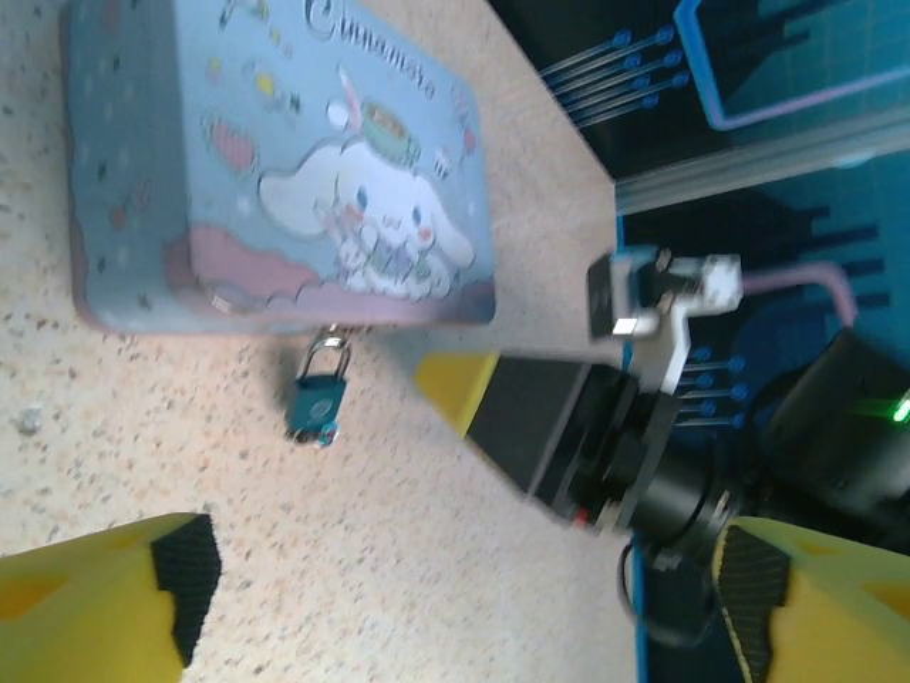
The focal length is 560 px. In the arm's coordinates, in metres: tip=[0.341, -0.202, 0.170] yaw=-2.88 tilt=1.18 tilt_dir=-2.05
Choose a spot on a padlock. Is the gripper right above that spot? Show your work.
Padlock: pixel (320, 403)
Spot straight below the gripper: (36, 517)
Offset right in the image: about 0.092 m
Offset up in the image: about 0.048 m
Image right, in the arm's axes = (cos(yaw), sin(yaw)) = (cos(-2.88), sin(-2.88)) = (-0.966, -0.259)
Image up, in the arm's axes = (-sin(yaw), cos(yaw)) = (0.259, -0.966)
Move = offset right * image right + offset up * image up = 0.092 * (-0.966, -0.259) + 0.048 * (0.259, -0.966) = (-0.076, -0.070) m
Target = tip + move = (0.341, -0.202) + (-0.076, -0.070) = (0.265, -0.272) m
Distance to move = sqrt((-0.076)^2 + (-0.070)^2) = 0.103 m
Lined up (within 0.02 m)? 0.103 >= 0.02, so no
